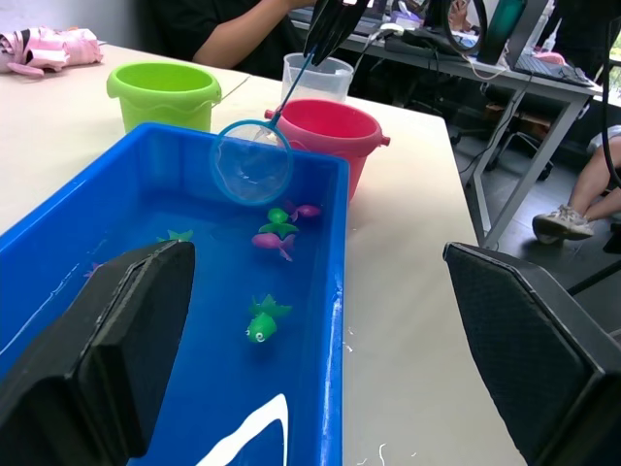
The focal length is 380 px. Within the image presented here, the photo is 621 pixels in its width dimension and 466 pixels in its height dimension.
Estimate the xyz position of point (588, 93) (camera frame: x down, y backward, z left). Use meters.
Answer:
(-0.375, -1.009, -0.759)

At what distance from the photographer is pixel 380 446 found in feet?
0.743

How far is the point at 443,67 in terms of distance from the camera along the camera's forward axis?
104.0 cm

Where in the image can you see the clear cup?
(316, 77)

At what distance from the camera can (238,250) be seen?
32.9cm

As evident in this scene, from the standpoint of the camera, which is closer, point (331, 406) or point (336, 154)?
point (331, 406)

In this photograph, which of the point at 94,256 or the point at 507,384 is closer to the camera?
the point at 507,384

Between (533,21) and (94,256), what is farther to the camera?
(533,21)

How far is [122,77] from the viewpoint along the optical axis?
1.414 ft

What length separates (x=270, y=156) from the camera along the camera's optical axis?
34.9 cm

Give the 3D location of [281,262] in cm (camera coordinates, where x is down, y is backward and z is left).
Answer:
(2.5, -32.3, 2.1)

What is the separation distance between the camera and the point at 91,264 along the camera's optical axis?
275mm

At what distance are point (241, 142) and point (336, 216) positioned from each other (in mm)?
125

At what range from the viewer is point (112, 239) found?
29.9 cm

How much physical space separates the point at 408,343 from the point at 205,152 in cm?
24.4

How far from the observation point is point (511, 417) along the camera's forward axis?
0.073 m

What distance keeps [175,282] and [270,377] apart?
0.173m

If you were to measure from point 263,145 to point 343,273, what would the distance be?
0.530ft
